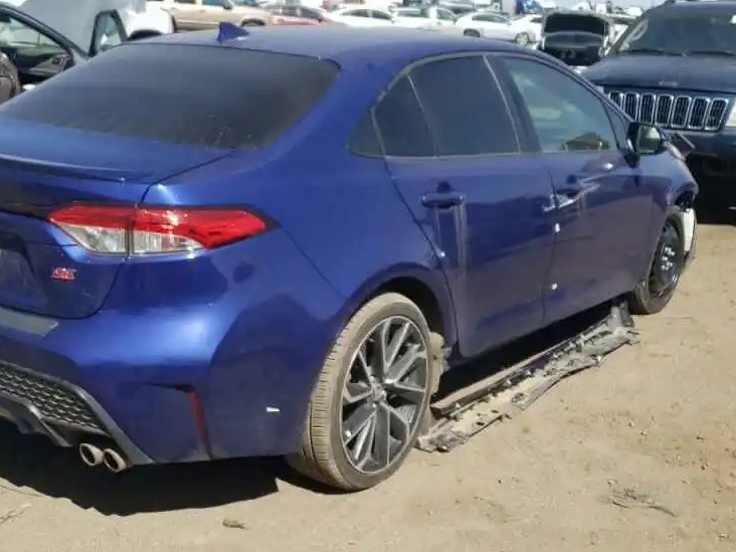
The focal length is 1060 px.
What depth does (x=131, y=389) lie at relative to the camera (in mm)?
3136

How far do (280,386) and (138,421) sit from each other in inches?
18.3

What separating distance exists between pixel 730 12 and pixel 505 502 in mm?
7296

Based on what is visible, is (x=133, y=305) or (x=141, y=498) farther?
(x=141, y=498)

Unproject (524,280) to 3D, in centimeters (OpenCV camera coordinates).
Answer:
(65, 1, 452)

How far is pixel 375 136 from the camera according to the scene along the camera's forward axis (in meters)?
3.84

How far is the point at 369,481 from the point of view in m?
3.87

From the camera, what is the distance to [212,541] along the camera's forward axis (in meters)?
3.51

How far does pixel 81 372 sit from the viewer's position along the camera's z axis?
10.2 feet

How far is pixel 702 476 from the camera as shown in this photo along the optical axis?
4294mm

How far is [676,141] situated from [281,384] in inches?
223

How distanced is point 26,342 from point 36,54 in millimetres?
6590

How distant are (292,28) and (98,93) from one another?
101 centimetres

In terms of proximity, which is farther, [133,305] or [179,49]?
[179,49]

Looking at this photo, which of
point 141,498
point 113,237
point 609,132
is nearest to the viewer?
point 113,237

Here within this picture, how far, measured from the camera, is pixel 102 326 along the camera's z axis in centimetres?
314

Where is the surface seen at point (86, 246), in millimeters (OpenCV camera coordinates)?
(-846, -87, 3138)

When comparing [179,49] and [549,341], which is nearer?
[179,49]

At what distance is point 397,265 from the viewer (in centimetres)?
372

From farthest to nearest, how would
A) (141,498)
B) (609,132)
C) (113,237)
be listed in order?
1. (609,132)
2. (141,498)
3. (113,237)

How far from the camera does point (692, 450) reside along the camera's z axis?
453 cm

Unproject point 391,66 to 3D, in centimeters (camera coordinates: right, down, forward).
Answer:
(9, -81, 408)

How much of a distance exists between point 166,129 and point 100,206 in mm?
603
